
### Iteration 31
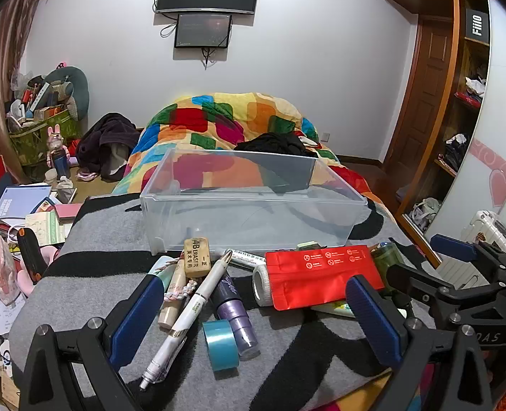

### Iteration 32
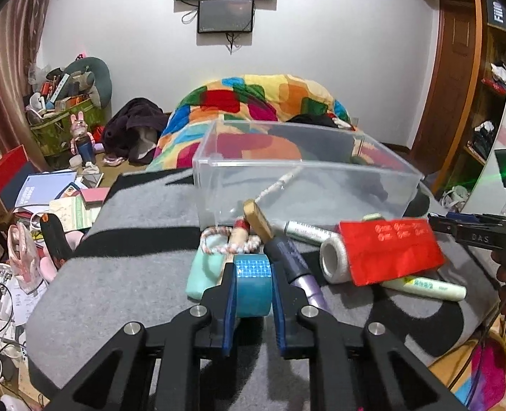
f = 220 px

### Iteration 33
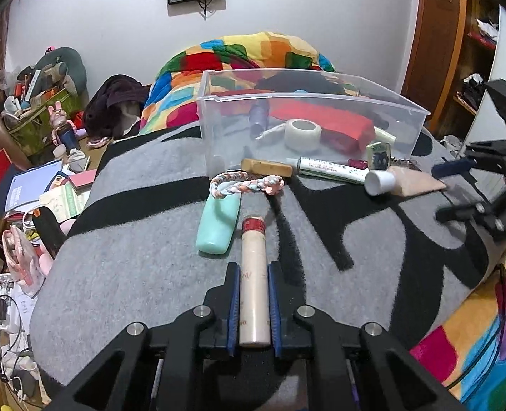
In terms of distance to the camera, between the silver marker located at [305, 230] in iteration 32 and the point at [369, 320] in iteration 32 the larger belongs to the silver marker located at [305, 230] in iteration 32.
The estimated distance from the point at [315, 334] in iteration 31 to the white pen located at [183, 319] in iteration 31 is 4.5 in.
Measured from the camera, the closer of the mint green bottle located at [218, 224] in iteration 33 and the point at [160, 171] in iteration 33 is the mint green bottle located at [218, 224] in iteration 33.
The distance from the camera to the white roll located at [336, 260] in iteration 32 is 6.4 in.
